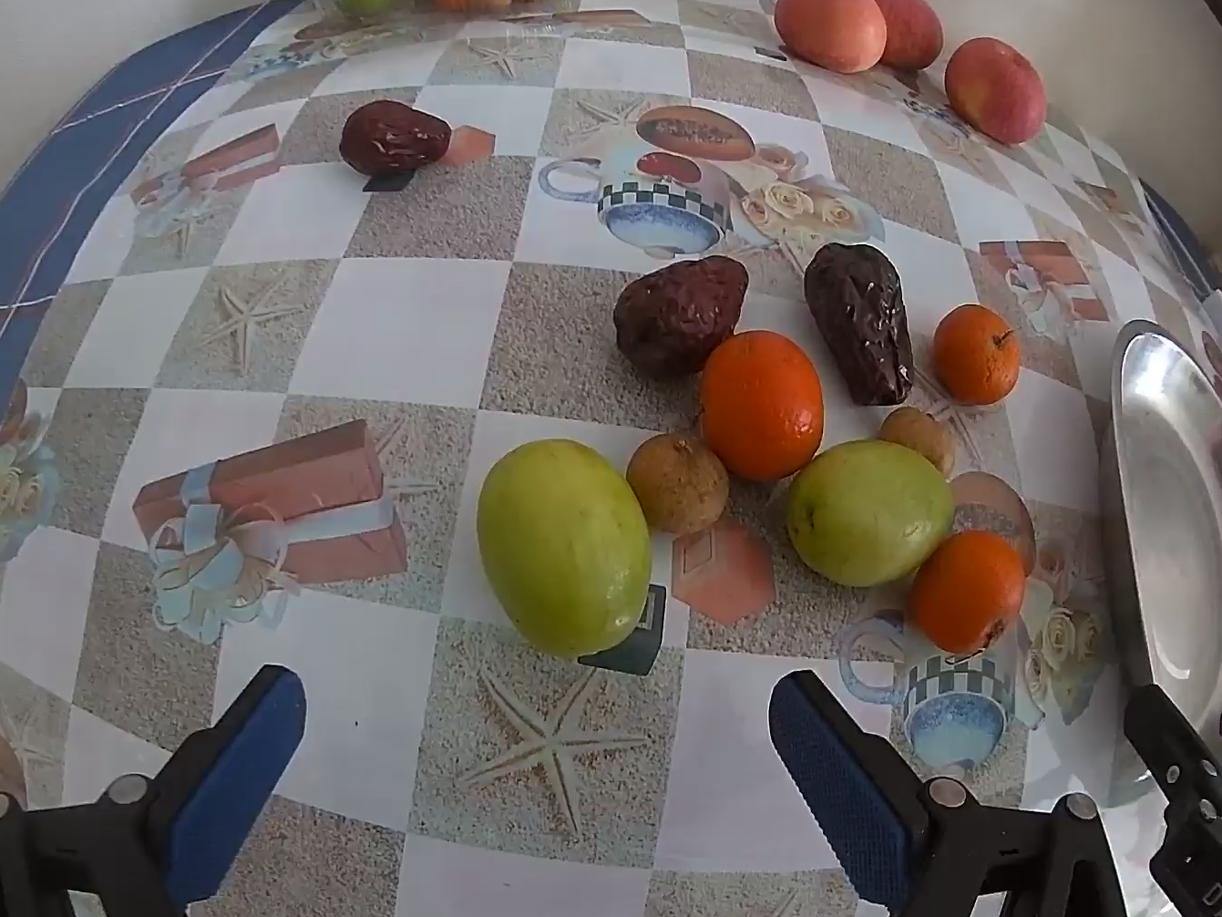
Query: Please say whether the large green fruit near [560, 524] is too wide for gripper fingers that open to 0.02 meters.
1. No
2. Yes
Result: 2
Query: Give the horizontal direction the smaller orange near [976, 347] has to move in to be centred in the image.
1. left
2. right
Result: 1
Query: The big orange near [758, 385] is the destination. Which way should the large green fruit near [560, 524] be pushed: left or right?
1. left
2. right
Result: 2
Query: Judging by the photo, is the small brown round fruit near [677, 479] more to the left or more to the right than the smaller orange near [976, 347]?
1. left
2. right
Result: 1
